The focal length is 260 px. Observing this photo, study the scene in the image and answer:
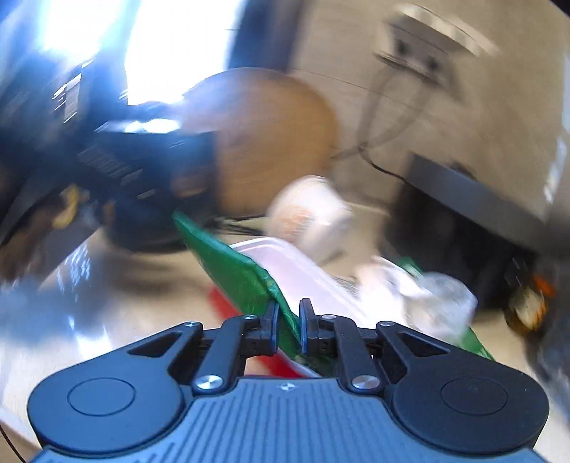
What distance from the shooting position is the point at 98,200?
293 millimetres

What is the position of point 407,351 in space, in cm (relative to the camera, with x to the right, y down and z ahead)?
(3.5, 3.2, 6.7)

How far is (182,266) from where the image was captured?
364 mm

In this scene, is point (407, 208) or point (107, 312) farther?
point (407, 208)

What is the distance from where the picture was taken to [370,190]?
64.9 centimetres

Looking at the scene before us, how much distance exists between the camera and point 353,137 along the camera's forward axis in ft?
1.919

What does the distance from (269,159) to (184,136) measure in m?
0.204

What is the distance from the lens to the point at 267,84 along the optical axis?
0.473 m

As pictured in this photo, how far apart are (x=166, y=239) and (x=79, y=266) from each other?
0.472 feet

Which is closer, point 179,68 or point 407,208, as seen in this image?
point 407,208

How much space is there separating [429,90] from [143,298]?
2.455 feet

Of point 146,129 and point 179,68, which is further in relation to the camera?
point 179,68

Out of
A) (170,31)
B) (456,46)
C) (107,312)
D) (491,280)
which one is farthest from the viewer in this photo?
(170,31)

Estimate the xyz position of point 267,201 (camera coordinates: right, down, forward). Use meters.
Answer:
(-0.036, -0.075, 0.491)

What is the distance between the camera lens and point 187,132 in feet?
1.030

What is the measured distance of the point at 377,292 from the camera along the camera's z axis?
35.4 cm

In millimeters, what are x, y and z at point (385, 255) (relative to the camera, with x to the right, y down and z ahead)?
(197, 26, 504)

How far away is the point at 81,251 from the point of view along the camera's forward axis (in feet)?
1.073

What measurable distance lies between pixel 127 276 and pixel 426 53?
783mm

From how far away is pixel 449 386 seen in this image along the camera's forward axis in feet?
0.157

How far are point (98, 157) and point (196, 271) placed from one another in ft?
0.691

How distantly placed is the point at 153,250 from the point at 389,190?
56.8 cm

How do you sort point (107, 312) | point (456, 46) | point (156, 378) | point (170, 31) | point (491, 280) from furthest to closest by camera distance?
point (170, 31) → point (456, 46) → point (491, 280) → point (107, 312) → point (156, 378)
